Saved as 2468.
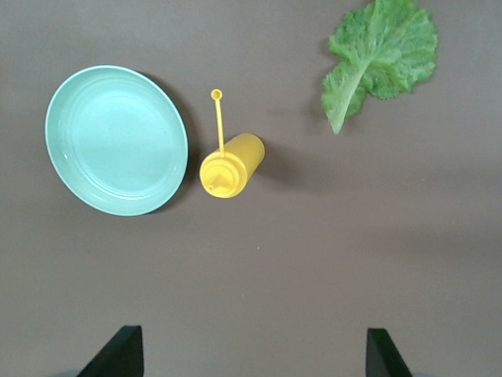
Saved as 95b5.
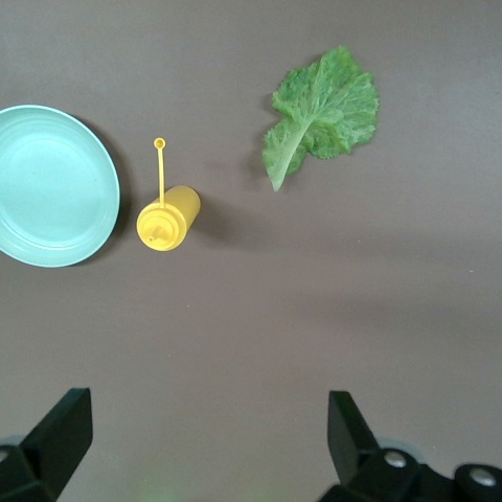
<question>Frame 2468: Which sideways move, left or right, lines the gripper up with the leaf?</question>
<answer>right</answer>
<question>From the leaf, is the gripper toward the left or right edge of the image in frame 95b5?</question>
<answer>left</answer>
